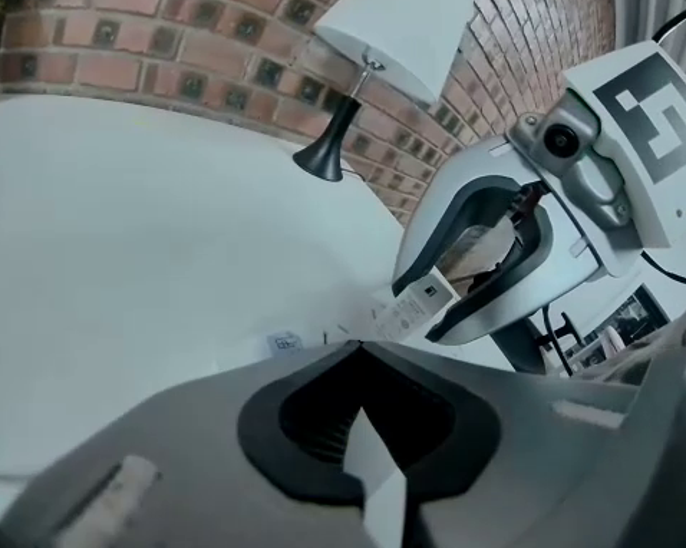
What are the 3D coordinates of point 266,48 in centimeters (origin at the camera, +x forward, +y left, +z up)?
(23.0, 13.4, 36.0)

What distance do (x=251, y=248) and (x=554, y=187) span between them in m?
0.21

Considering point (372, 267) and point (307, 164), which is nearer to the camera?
point (372, 267)

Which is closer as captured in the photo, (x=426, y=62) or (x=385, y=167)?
(x=426, y=62)

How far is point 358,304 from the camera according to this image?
191 mm

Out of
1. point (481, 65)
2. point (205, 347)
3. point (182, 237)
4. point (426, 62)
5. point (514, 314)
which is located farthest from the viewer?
point (481, 65)

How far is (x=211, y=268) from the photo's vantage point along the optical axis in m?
0.14

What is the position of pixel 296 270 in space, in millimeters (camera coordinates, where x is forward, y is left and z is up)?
(182, 39, 3)

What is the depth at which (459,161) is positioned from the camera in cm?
10.3

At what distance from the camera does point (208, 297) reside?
5.11 inches

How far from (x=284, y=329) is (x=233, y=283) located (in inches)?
1.89

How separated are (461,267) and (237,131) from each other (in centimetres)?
181.5

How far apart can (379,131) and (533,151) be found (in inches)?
18.49

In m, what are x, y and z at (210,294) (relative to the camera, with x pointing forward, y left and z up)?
(0.131, 0.086, -0.015)

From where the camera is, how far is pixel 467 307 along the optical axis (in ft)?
0.33

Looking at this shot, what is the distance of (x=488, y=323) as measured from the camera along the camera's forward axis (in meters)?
0.10

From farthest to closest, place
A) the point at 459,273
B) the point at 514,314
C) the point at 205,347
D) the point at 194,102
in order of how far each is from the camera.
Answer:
the point at 459,273 > the point at 194,102 > the point at 205,347 > the point at 514,314

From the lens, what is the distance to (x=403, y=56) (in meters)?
0.16

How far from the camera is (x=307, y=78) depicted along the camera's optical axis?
29.8cm

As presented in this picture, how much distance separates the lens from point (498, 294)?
0.09 meters

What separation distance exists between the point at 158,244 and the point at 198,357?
0.09 metres

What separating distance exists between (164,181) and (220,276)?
0.408ft

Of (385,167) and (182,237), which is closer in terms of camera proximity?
(182,237)
